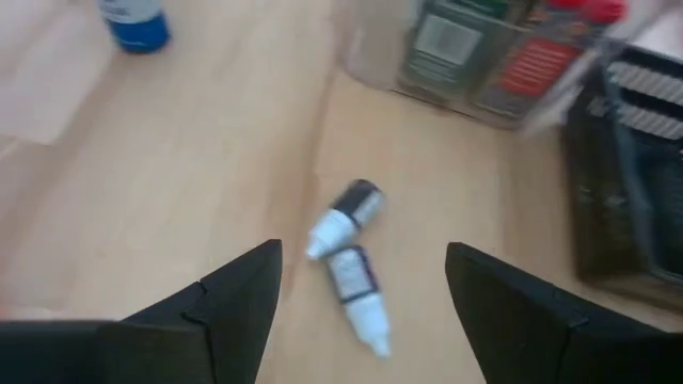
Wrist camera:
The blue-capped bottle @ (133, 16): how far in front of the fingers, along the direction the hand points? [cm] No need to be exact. 13 cm
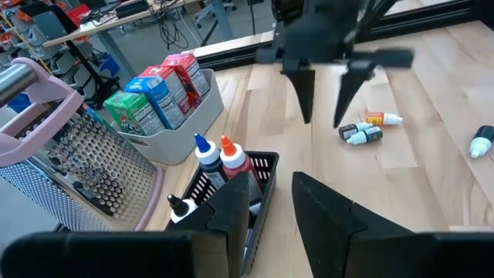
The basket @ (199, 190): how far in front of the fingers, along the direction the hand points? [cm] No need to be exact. 21 cm
